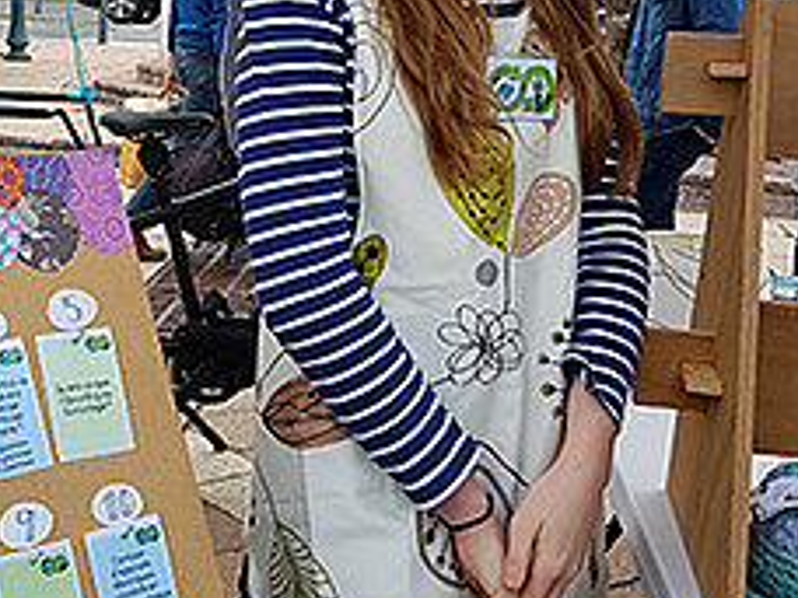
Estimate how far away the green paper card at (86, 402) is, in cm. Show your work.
Edges: (74, 332), (98, 458)
Real span ~ 11.9 cm
Span in the image = sqrt((98 - 74)**2 + (458 - 332)**2) = 128 px
Focal length ~ 1420 px
Depth = focal length * real span / span in the image = 1420 * 11.9 / 128 = 132.0 cm
